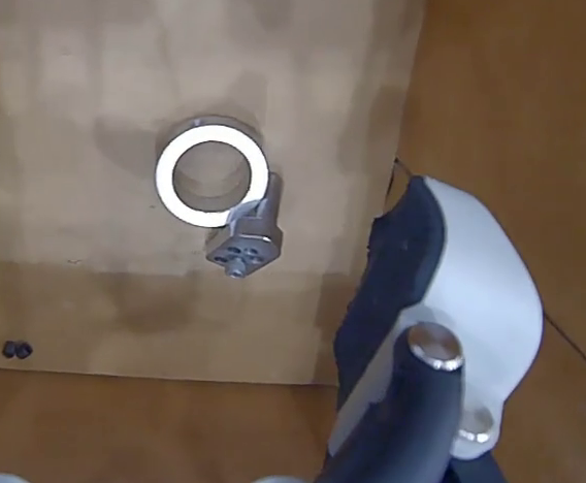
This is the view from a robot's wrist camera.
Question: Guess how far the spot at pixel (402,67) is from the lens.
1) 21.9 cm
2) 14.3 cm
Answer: 1)

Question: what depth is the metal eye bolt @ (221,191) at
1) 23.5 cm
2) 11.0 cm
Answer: 1)

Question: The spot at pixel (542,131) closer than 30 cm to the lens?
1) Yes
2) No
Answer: 1)

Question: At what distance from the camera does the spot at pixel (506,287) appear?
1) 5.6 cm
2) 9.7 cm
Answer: 2)

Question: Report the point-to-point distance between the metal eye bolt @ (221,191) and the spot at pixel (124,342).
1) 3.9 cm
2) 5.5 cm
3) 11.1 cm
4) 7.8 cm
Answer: 3)

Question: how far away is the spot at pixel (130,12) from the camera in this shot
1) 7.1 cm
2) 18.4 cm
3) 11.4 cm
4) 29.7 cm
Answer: 2)

